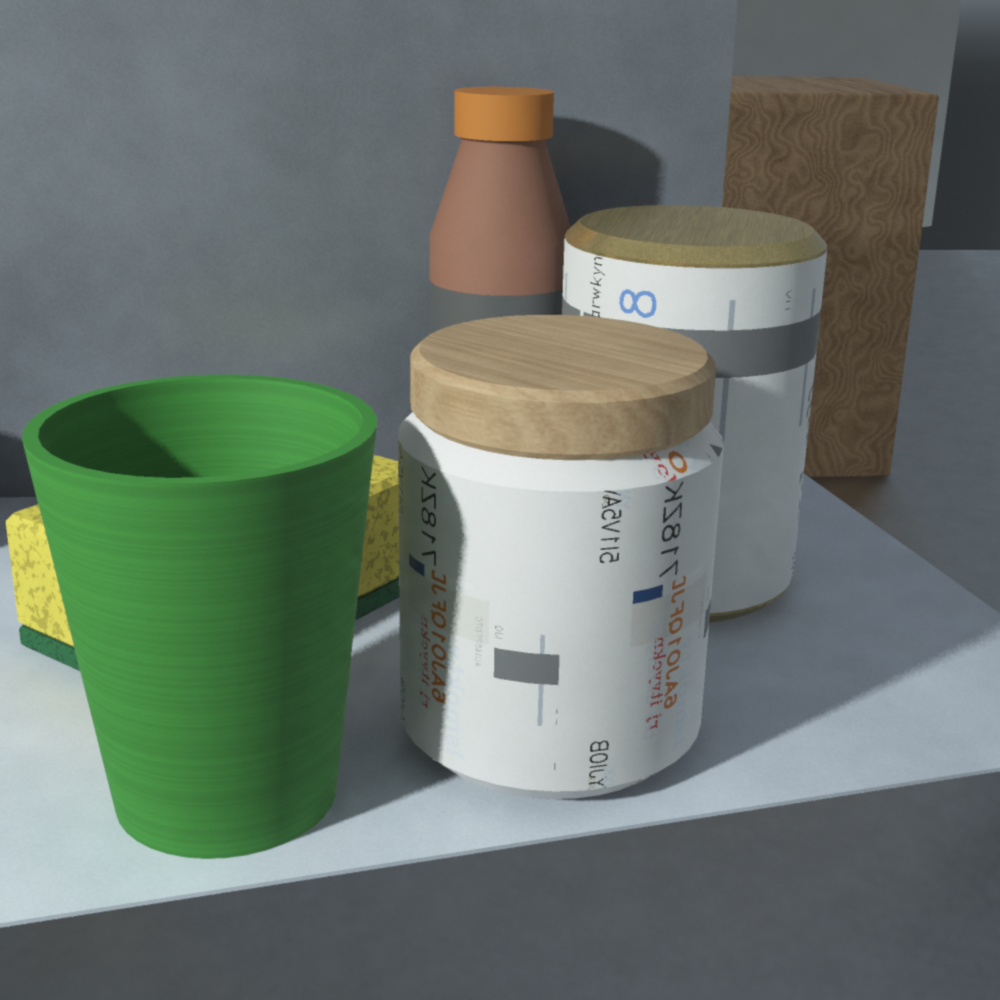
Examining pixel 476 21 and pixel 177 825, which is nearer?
pixel 177 825

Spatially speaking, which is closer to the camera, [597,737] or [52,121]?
[597,737]

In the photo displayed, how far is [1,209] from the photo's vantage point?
44.7 cm

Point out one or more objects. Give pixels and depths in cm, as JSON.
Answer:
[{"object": "jar", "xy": [556, 550], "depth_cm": 28.5}]

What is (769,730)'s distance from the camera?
0.344 m

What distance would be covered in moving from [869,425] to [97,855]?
105.16 inches

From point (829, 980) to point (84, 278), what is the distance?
123.0 centimetres

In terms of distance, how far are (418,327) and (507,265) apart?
7.1cm

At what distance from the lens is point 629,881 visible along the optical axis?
5.187 ft

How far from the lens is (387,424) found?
485mm

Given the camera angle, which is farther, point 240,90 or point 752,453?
point 240,90

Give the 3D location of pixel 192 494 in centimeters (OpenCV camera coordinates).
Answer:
(-5.6, -0.1, 25.0)

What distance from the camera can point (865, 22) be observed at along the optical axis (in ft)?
16.850

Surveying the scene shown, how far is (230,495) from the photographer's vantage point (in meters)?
0.252

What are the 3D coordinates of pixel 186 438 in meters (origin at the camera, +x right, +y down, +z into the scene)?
(-0.072, -0.014, 0.314)

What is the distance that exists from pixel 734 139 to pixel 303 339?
7.390 feet

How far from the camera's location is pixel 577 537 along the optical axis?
28.4 cm

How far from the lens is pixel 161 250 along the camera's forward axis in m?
0.456
